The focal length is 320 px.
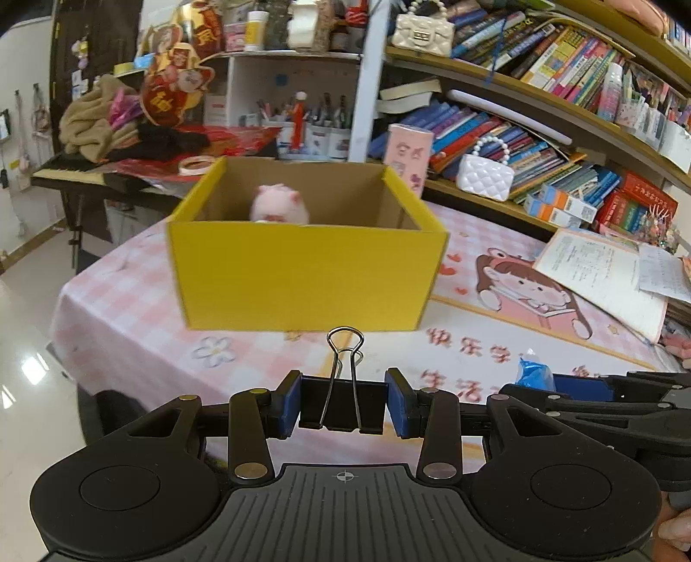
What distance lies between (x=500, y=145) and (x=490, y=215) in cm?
17.1

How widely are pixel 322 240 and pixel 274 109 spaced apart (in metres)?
0.859

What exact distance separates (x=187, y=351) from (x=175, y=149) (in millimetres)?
569

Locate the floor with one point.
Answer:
(30, 346)

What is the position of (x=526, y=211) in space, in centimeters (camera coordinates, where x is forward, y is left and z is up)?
(65.2, -42.0, 20.5)

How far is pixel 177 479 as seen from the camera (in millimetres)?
52

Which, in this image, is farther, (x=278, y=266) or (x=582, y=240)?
(x=582, y=240)

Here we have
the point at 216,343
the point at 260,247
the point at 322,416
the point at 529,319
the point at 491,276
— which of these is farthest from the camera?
the point at 491,276

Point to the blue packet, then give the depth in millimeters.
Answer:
(534,374), 182 millimeters

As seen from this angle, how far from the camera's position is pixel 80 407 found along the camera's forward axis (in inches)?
21.66

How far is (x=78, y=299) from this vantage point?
29.6cm

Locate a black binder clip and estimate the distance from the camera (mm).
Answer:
[341, 411], 129 mm

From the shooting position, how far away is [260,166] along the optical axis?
402 mm

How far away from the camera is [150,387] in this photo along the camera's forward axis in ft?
1.005

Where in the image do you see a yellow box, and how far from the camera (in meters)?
(302, 277), 0.274 meters

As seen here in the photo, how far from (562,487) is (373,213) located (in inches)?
17.84

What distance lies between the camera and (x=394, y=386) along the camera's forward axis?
0.397 ft

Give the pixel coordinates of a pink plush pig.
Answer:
(281, 205)

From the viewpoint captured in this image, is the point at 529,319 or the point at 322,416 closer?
the point at 322,416

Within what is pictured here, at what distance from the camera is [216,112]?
2.620 ft

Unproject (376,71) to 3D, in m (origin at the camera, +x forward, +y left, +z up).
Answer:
(0.558, -0.062, 0.479)

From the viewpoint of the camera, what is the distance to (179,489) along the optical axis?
5.0 centimetres
